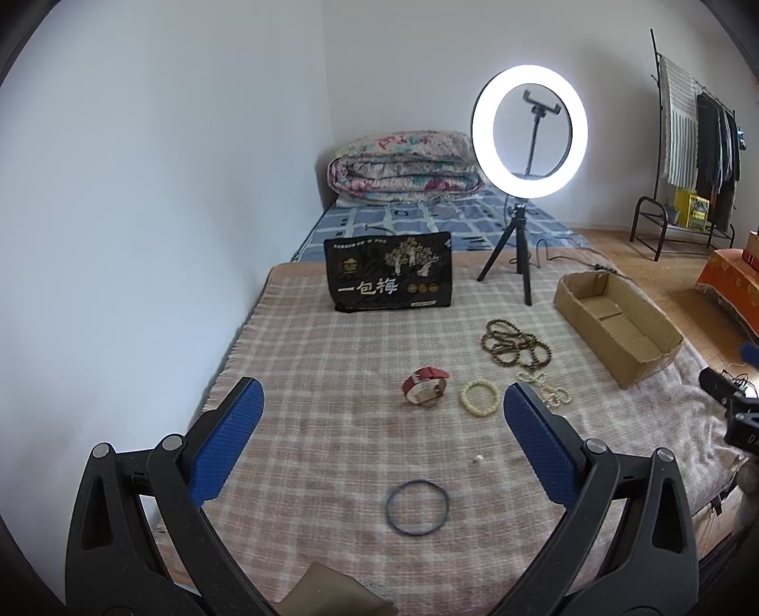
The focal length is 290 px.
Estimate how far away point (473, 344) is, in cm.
46.7
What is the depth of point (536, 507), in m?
0.228
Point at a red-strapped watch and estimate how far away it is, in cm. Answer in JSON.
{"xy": [422, 381], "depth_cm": 35.5}
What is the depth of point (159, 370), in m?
0.313
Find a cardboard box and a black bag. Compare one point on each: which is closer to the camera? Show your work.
Cardboard box: pixel (628, 332), depth ≈ 41.7 cm
Black bag: pixel (373, 272), depth ≈ 54.5 cm
Compare the depths: 41.7 < 54.5
Closer: cardboard box
